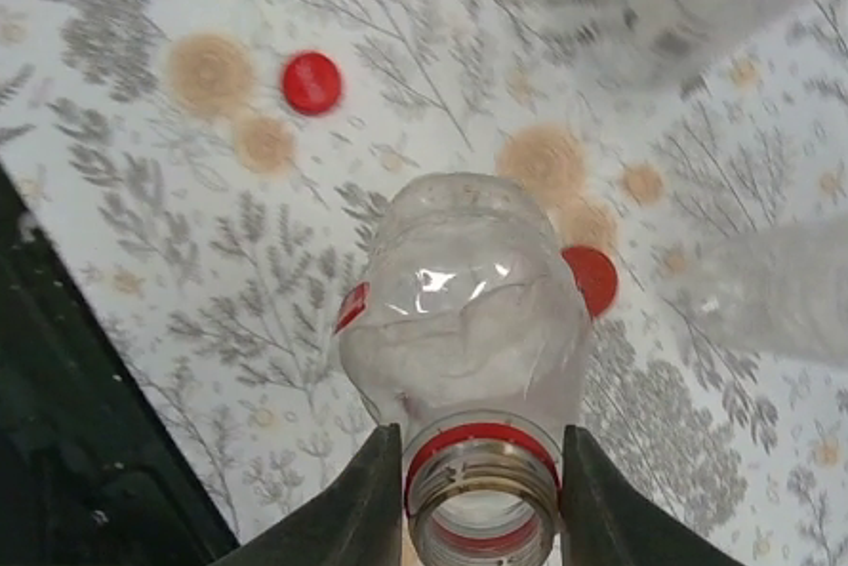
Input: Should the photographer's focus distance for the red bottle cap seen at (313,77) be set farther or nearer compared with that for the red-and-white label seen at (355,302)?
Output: Farther.
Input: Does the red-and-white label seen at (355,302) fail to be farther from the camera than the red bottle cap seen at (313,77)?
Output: Yes.
